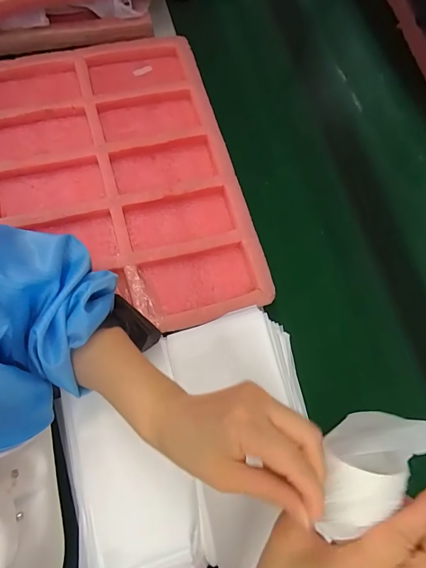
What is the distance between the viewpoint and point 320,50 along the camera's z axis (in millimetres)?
799

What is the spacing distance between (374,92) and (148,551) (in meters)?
0.842

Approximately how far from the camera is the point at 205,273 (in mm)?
466

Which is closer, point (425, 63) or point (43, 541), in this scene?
point (43, 541)

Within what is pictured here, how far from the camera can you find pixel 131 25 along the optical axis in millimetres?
571

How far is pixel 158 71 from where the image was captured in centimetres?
56.2

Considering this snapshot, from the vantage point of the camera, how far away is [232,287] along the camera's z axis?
465 millimetres

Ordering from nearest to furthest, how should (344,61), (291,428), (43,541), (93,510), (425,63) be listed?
(291,428), (43,541), (93,510), (425,63), (344,61)

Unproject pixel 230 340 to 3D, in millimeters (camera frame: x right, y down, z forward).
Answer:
(13, 68, 424)

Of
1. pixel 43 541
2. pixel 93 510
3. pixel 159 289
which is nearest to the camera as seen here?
pixel 43 541

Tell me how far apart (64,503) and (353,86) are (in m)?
0.876

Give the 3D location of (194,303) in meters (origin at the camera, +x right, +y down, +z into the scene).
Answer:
(-0.029, 0.027, 0.457)

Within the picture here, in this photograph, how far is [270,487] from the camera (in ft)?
0.794

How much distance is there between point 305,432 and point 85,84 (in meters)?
0.556

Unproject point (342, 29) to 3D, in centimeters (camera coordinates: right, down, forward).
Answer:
(24.1, -49.2, 76.5)

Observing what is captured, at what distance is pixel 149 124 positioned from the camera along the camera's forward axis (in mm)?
534

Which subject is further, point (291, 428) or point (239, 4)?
point (239, 4)

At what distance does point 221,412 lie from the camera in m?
0.239

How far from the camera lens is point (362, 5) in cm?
74.1

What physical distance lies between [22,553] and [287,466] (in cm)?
21.1

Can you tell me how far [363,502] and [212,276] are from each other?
0.949 ft

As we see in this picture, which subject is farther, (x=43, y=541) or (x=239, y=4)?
(x=239, y=4)

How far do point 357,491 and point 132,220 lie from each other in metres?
0.379
